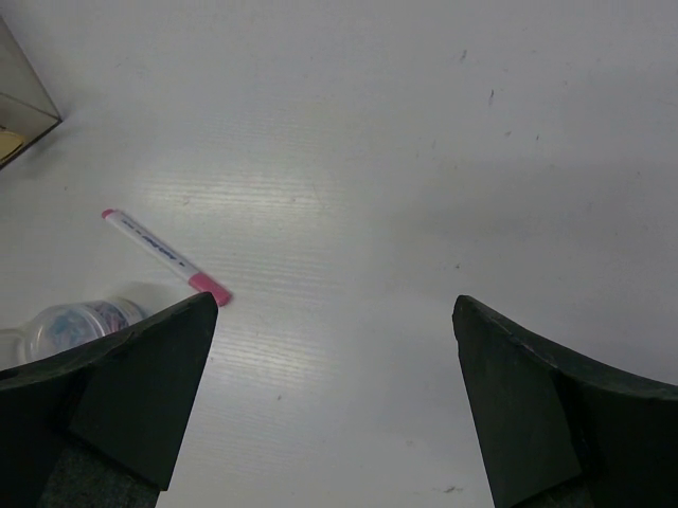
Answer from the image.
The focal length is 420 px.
Operator: Check if the surface at (x=138, y=296) is closer to camera than the surface at (x=649, y=458).
A) Yes B) No
Robot: B) No
Operator: Compute the depth of the surface at (x=384, y=367) in camera coordinates.
A) 1.4 inches B) 5.9 inches C) 12.0 inches D) 2.9 inches
Robot: C) 12.0 inches
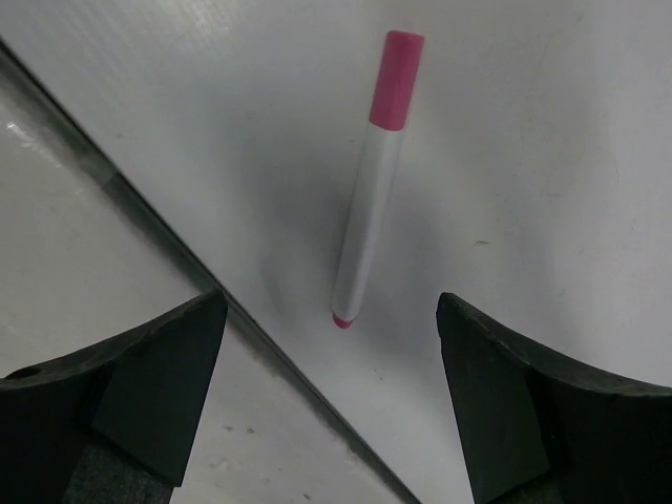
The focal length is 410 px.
Operator: Compute the depth of the surface at (x=45, y=319) in camera coordinates.
A) 7.1 inches B) 11.5 inches C) 4.3 inches
Robot: A) 7.1 inches
